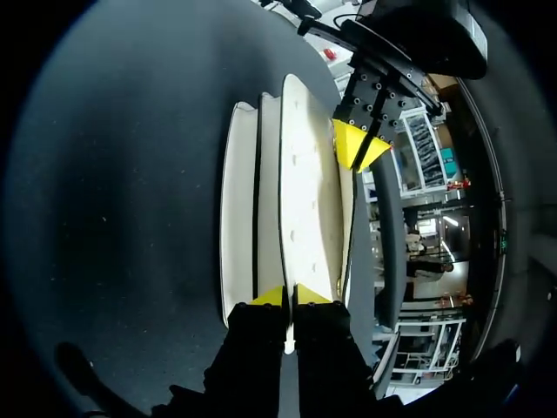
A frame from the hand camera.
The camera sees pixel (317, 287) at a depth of 129mm.
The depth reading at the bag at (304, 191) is 120mm.
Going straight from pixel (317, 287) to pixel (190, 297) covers 93mm.
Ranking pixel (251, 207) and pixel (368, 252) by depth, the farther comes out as pixel (368, 252).
